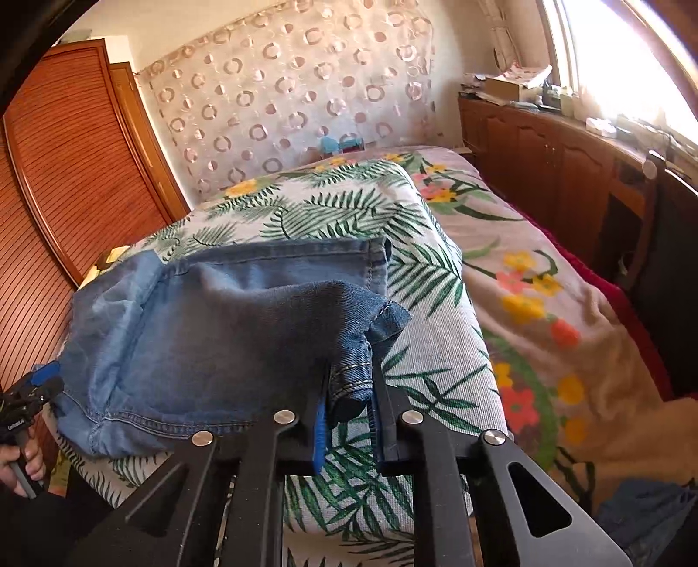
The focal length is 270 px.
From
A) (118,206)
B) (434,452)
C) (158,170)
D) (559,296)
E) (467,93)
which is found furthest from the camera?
(158,170)

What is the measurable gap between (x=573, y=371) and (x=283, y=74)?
215.8 centimetres

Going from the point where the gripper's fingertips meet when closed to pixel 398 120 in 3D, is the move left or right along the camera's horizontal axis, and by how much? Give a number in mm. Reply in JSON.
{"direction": "right", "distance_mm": 394}

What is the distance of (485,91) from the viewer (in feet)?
3.771

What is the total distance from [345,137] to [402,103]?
1.640ft

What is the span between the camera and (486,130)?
1275 mm

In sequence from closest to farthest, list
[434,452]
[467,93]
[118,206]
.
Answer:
1. [434,452]
2. [118,206]
3. [467,93]

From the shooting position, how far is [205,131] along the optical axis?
5.282 ft

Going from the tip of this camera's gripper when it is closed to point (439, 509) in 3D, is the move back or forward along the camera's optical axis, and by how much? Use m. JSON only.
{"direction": "back", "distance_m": 0.085}

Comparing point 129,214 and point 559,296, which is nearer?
point 559,296

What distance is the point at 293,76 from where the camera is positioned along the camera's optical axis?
1406mm

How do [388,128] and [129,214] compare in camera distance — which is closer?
[129,214]

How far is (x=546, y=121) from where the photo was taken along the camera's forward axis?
2.385 feet

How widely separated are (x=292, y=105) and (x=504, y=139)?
1.431 metres

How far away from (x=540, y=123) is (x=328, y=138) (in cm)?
145.6

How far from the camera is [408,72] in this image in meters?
1.348

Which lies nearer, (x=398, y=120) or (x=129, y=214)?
(x=129, y=214)

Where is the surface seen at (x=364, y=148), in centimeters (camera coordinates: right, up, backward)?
(14.7, 109.9, -174.1)

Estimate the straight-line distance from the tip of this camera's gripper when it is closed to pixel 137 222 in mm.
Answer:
1383

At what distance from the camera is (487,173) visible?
146.8 centimetres

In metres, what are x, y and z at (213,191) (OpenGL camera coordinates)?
(-1.113, 0.936, -1.995)

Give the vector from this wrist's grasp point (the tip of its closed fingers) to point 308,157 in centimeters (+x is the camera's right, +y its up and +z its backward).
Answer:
(-27.1, 113.4, -173.2)

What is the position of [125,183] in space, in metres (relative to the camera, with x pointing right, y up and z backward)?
(-1.041, 0.565, -0.899)

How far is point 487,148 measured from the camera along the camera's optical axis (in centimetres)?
135.3

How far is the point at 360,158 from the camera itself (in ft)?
4.161

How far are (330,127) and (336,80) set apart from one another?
0.378 m

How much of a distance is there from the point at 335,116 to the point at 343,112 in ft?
0.207
